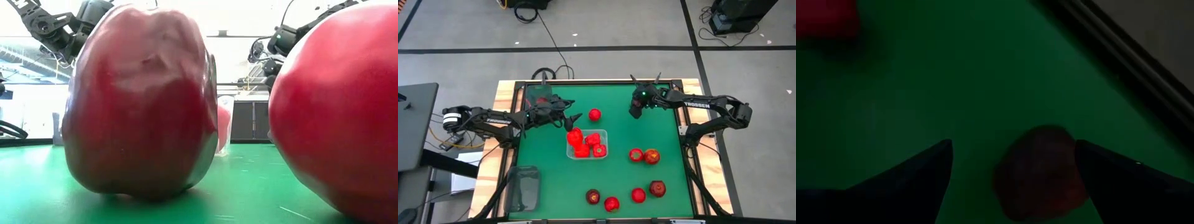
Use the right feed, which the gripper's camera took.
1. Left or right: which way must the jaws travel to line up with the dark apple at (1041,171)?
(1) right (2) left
(1) right
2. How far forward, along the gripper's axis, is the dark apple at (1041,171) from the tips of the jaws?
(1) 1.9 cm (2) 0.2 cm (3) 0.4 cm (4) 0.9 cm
(1) 1.9 cm
